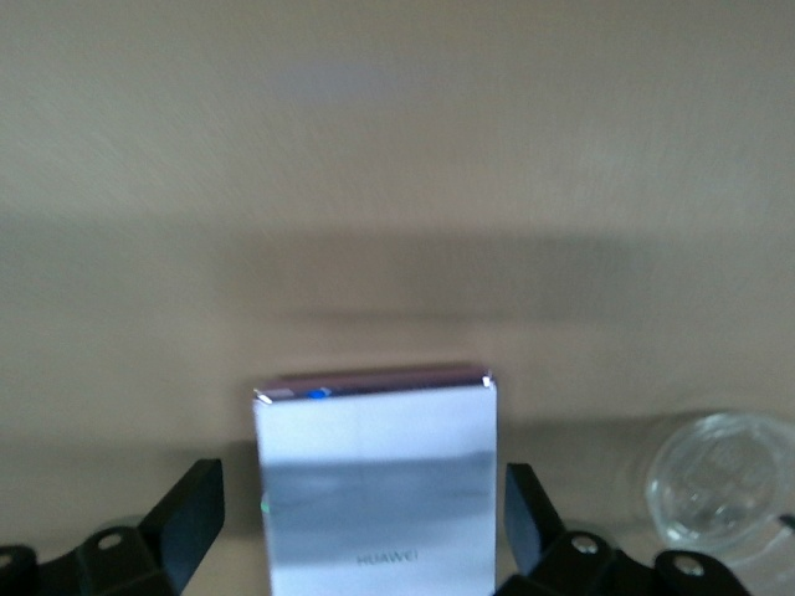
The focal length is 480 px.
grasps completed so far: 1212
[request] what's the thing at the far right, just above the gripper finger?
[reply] It's a clear, round, see-through container that looks like a glass or jar.
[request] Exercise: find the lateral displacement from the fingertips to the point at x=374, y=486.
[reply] right: 0.2 centimetres
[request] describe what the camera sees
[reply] A pale box with HUAWEI printed on it sits between two black gripper fingers at the bottom of the view. A clear round glass or jar is off to the right. The rest is a plain beige-grey surface with soft bands of shadow, and the image is a bit blurry.
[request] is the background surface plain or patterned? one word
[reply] Plain
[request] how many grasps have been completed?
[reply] 1212 grasps
